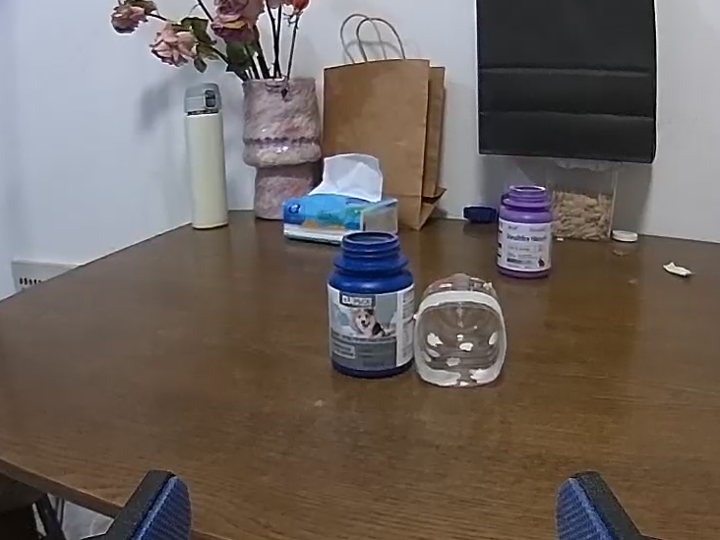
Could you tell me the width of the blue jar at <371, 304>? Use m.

That'd be about 0.063 m.

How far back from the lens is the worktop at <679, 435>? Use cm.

The worktop at <679, 435> sits about 34.9 cm away.

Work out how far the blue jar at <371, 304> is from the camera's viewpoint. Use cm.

Looks like 42.2 cm.

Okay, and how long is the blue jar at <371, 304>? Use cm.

Approximately 10.6 cm.

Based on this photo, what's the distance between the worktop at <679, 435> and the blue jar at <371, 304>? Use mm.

About 228 mm apart.

